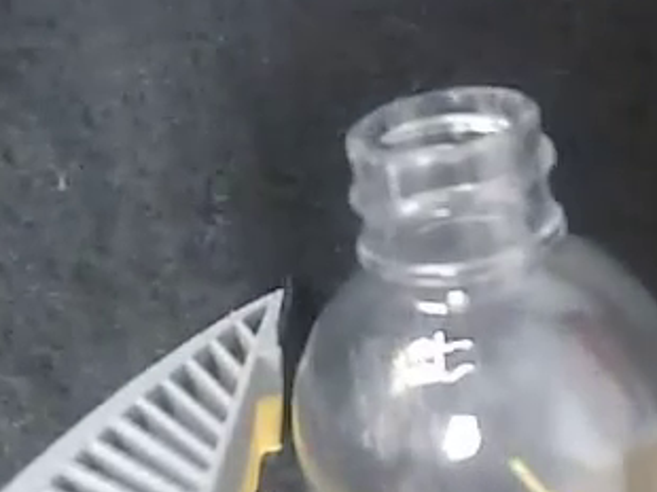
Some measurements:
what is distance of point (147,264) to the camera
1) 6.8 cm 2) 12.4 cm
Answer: 2
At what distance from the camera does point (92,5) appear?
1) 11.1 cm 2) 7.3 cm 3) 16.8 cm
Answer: 1
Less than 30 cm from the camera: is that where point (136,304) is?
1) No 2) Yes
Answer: 2
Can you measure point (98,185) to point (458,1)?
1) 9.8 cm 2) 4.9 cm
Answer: 2
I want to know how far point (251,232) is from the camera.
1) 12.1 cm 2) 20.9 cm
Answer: 1
